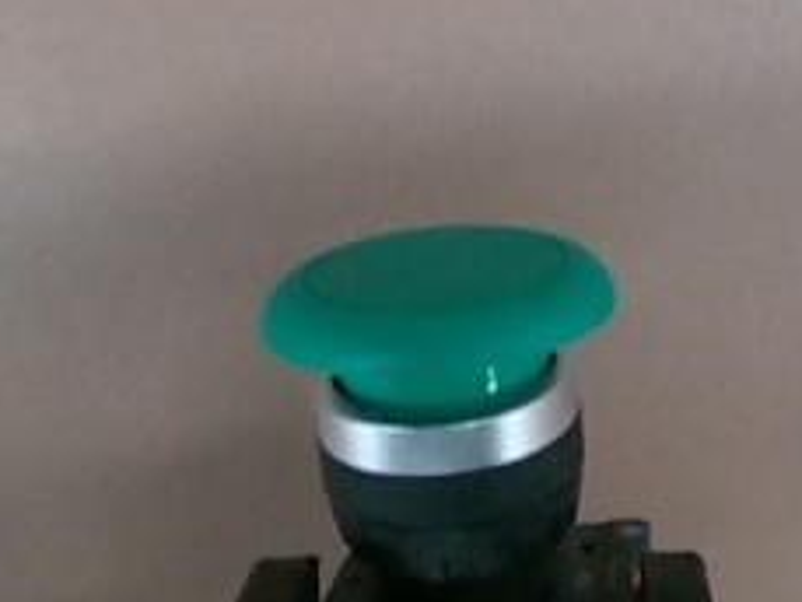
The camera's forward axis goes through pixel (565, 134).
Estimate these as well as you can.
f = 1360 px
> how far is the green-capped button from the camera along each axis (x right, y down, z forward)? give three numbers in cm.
(-1.2, 1.9, 13.8)
